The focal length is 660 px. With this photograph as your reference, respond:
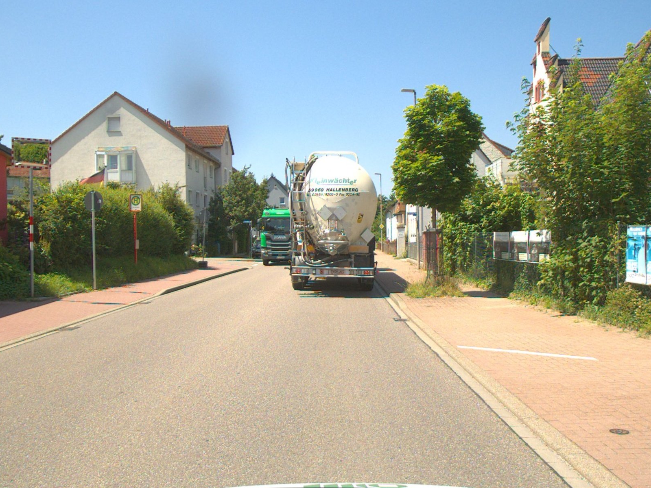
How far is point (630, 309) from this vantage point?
34.6ft

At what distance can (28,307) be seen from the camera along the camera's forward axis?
15.0 metres

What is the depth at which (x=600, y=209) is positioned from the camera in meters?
12.3

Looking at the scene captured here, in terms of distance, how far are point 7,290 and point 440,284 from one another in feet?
35.8

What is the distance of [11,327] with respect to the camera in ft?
39.5

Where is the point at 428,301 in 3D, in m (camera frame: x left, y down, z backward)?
(-2.48, 1.33, -15.84)

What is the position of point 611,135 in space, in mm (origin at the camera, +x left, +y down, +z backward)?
(-4844, -1751, -11159)

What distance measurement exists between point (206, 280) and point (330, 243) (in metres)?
10.2

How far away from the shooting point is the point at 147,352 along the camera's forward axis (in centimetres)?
922

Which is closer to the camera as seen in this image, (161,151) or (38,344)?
(38,344)

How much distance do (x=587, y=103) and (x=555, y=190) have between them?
194cm

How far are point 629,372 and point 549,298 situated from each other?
21.8ft

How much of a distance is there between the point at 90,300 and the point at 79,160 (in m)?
36.8

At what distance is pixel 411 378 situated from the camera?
7499 mm

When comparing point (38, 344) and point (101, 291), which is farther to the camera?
point (101, 291)

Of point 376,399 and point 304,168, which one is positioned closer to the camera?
point 376,399

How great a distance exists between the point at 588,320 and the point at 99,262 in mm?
16205

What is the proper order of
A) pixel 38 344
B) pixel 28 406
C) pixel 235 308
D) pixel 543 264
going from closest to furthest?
pixel 28 406 < pixel 38 344 < pixel 543 264 < pixel 235 308

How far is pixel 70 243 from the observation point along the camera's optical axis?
1973cm

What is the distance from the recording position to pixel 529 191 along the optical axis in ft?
52.3

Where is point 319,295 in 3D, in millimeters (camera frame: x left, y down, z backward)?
(182, 1378, -18650)

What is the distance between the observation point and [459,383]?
7255 mm

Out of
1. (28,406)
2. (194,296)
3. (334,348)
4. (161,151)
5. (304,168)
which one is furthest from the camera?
(161,151)
